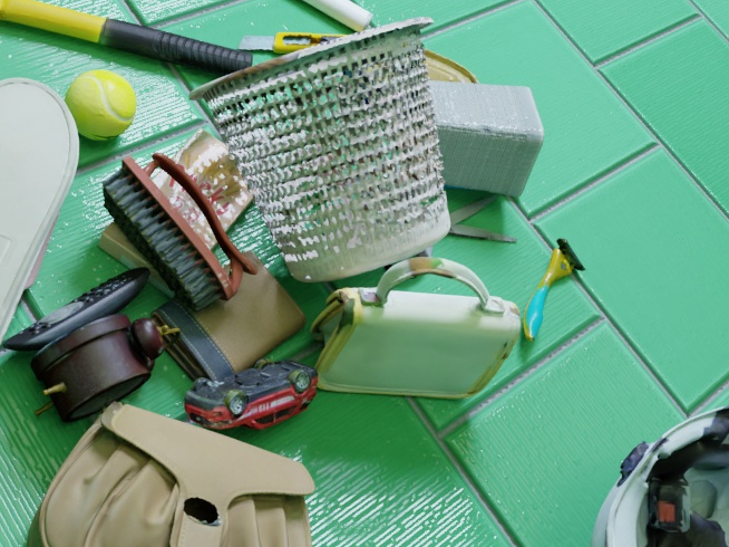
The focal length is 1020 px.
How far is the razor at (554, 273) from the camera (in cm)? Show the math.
Opposite edges: (571, 247), (528, 341)
True size across the line of sight: about 10.3 cm
Apparent size = sqrt((571 - 528)^2 + (341 - 247)^2) = 103 px
Distance from the camera = focal length * true size / apparent size = 1020 * 10.3 / 103 = 102.0 cm
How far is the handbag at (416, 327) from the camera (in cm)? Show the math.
Opposite edges: (311, 327), (521, 327)
True size across the line of sight: about 17.9 cm
Apparent size = 521 - 311 = 210 px
Distance from the camera = focal length * true size / apparent size = 1020 * 17.9 / 210 = 86.9 cm
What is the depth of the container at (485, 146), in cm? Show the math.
Opposite edges: (487, 84), (488, 192)
True size across the line of sight: about 11.1 cm
Apparent size = sqrt((488 - 487)^2 + (192 - 84)^2) = 108 px
Distance from the camera = focal length * true size / apparent size = 1020 * 11.1 / 108 = 104.8 cm
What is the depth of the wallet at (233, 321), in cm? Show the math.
Opposite edges: (172, 358), (284, 288)
True size across the line of sight: about 11.4 cm
Apparent size = sqrt((284 - 172)^2 + (358 - 288)^2) = 132 px
Distance from the camera = focal length * true size / apparent size = 1020 * 11.4 / 132 = 88.1 cm
